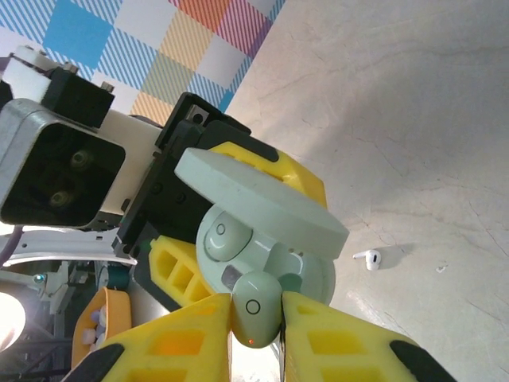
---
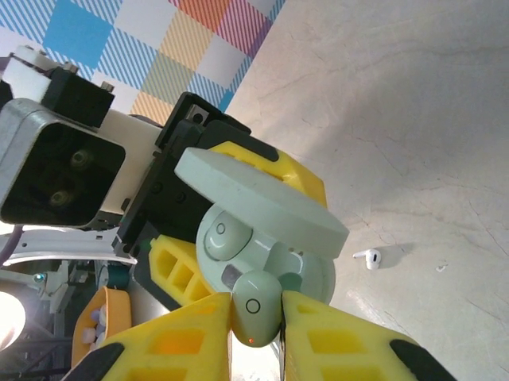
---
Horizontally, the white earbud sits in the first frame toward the right.
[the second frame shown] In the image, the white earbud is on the right.
